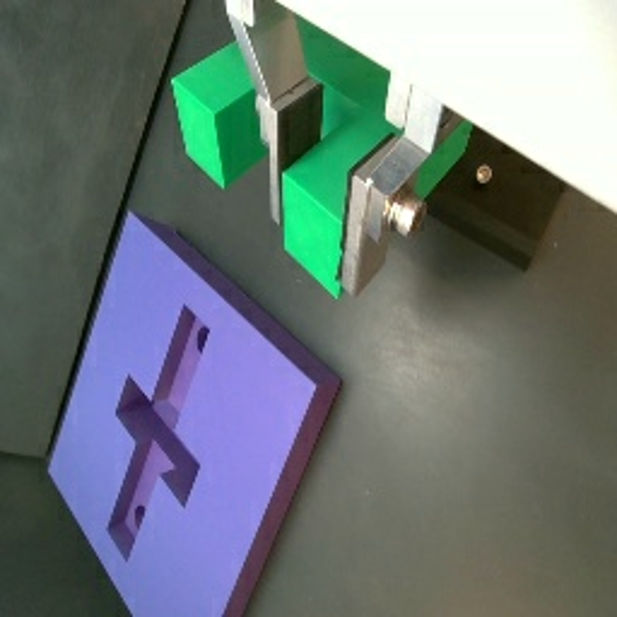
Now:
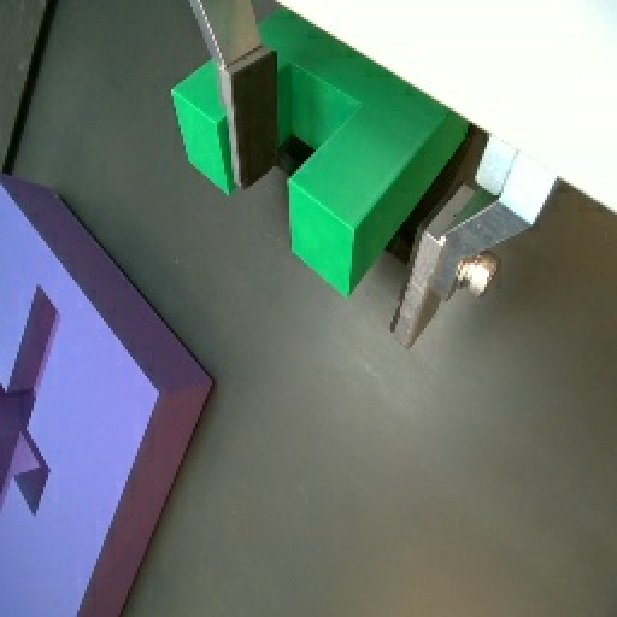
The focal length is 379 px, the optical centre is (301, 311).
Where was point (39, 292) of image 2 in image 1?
[185, 311]
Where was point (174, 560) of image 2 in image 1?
[304, 545]
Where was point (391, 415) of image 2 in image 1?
[514, 395]
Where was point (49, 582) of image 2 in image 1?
[202, 564]
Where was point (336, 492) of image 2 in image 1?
[465, 466]
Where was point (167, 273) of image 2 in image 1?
[289, 292]
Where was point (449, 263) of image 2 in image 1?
moved
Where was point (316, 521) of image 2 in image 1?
[447, 493]
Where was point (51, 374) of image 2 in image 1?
[200, 381]
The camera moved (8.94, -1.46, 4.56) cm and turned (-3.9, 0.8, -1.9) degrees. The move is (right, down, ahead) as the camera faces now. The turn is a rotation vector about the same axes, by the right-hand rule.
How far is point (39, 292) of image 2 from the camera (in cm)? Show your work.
In image 1: (185, 311)
Lens distortion: small
Without the rotation = (185, 311) rotated by (3.9, -0.8, 1.9) degrees = (179, 281)
Parallax in x = 179 - 39 = 140 px
Pixels from centre = 179 - 301 = -122 px
Depth = (focal length * move right - pixels from centre * move ahead) / parallax = (379 * 8.94 - (-122) * 4.56) / 140 = (3388.26 - (-556.32)) / 140 = 3944.58 / 140 = 28.2 cm
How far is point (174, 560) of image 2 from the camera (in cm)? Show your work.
In image 1: (304, 545)
Lens distortion: small, but non-square pixels can throw off triangulation
Estimated depth: about 28.4 cm
